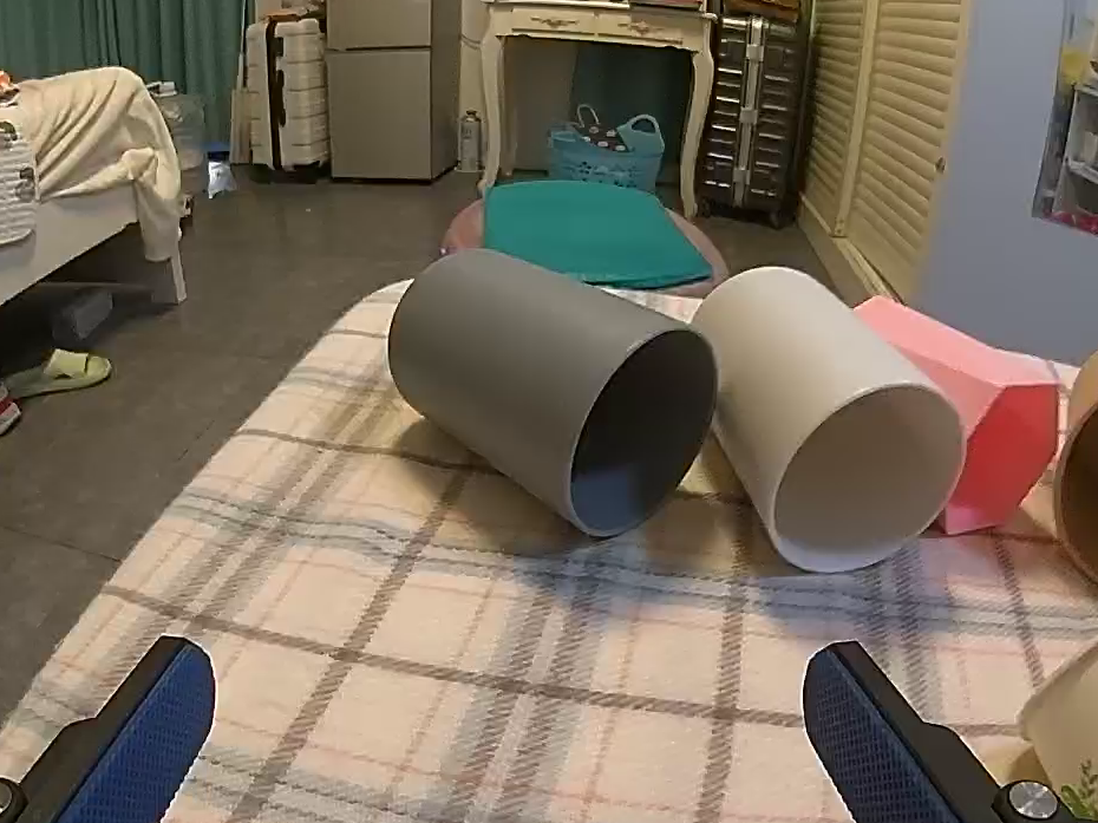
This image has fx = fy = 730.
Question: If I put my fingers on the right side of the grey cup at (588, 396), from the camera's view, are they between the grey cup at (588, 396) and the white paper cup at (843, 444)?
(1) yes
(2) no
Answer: 1

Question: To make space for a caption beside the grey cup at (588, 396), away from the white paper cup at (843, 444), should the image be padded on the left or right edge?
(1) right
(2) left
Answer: 2

